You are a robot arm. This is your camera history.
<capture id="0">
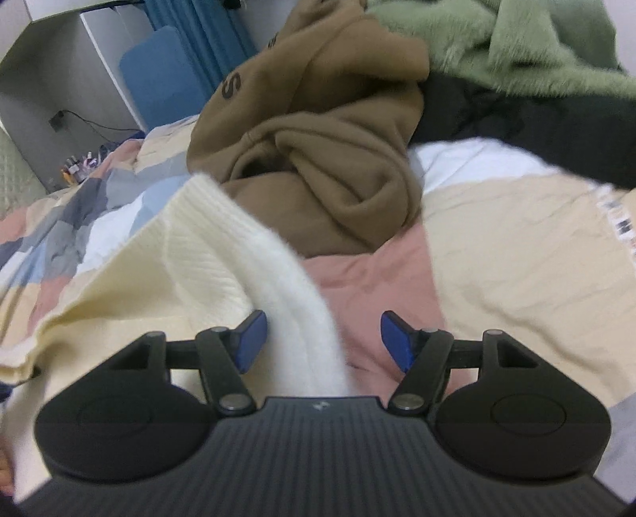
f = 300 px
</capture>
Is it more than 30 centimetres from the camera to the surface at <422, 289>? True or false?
False.
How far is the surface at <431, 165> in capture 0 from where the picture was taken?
Around 30.4 centimetres.
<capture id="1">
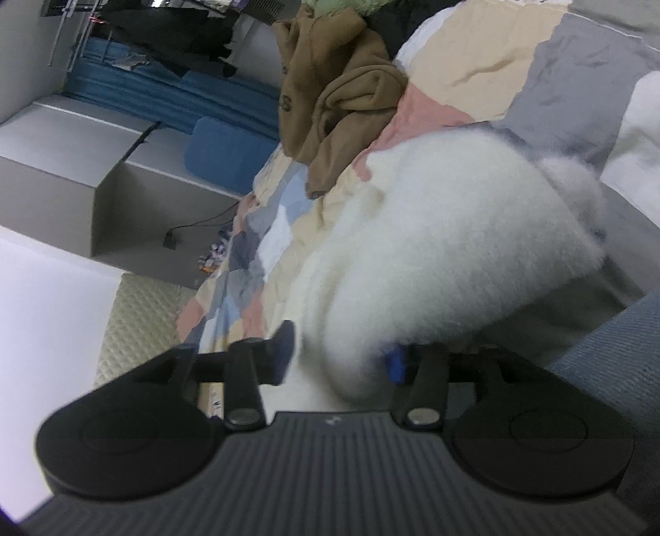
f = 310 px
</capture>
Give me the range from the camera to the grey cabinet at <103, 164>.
The camera is 137.3 centimetres from the grey cabinet at <103, 164>.
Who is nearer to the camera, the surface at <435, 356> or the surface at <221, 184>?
The surface at <435, 356> is closer.
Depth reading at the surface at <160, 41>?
About 109.8 centimetres.
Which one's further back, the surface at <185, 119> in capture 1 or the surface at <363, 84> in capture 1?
The surface at <185, 119> in capture 1 lies farther out.
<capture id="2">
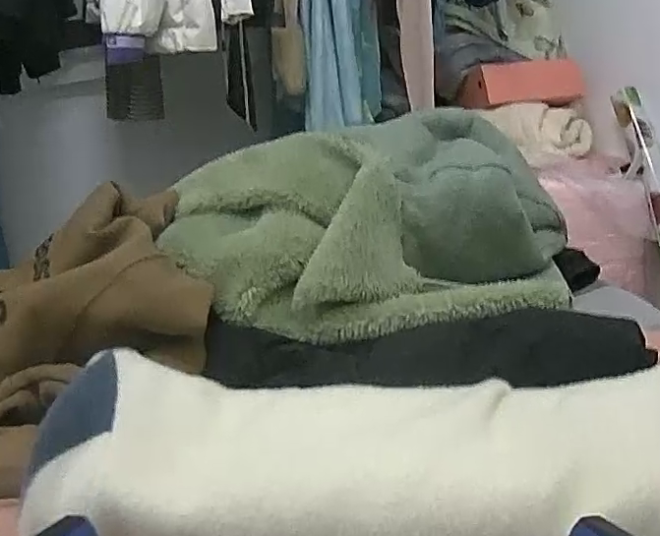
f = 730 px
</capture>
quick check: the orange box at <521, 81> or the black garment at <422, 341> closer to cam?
the black garment
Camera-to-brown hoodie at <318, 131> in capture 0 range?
It's 27.8 centimetres away.
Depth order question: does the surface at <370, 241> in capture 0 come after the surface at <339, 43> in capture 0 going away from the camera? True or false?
False.
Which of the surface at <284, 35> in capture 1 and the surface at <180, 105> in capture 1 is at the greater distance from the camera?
The surface at <180, 105> in capture 1 is more distant.
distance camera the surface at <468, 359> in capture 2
Close to 72.1 centimetres.
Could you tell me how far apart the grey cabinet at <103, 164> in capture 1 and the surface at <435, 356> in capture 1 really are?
roughly 199.5 centimetres
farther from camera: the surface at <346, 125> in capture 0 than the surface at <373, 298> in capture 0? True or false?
True.
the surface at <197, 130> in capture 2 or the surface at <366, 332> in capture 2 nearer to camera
The surface at <366, 332> in capture 2, by the look of it.
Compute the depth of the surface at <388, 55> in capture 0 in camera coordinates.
Roughly 29.3 centimetres.
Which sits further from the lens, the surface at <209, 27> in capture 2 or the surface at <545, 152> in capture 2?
I'd go with the surface at <545, 152> in capture 2.
